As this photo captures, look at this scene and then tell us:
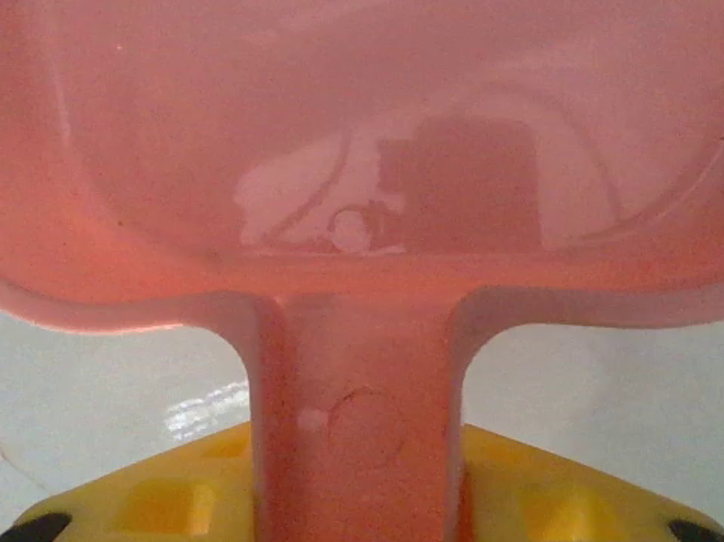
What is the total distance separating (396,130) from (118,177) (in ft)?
0.170

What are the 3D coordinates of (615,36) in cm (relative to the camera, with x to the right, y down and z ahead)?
(4.4, -4.1, 10.1)

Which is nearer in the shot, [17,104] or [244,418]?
[17,104]

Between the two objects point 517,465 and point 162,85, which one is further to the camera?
point 162,85

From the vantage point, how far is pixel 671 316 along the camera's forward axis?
64 millimetres

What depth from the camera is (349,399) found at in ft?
0.234

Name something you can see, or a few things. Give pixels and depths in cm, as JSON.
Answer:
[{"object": "flat pink plastic dustpan", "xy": [333, 106], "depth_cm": 10.9}]

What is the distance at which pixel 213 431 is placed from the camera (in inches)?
5.91

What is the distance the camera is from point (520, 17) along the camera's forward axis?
0.336 feet

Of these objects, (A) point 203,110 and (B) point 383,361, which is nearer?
(B) point 383,361

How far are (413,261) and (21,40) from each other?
0.259ft

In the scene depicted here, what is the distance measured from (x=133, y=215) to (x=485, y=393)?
8.5cm

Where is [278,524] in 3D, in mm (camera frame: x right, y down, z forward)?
(-10, 30, 71)

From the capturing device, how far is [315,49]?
10.7 cm

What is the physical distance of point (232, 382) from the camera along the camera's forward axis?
145mm

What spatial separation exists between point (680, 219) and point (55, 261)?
0.325 ft

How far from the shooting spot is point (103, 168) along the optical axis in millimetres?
107

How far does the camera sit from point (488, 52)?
10.5 cm
